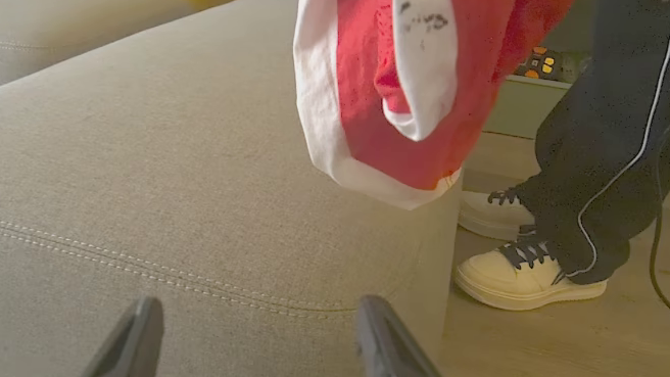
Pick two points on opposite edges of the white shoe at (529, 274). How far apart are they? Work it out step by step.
Physical size ~ 12.2 cm
Opposite edges: (523, 240), (535, 307)
Size in the image = sqrt((535 - 523)**2 + (307 - 240)**2) = 68 px
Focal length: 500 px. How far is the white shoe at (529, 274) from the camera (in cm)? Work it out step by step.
Distance from the camera = focal length * physical size / size in the image = 500 * 12.2 / 68 = 89.7 cm
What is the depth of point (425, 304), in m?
0.39
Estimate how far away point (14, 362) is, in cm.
42.6
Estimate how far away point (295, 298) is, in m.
0.34
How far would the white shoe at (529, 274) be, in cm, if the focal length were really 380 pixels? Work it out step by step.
Distance from the camera = focal length * physical size / size in the image = 380 * 12.2 / 68 = 68.2 cm
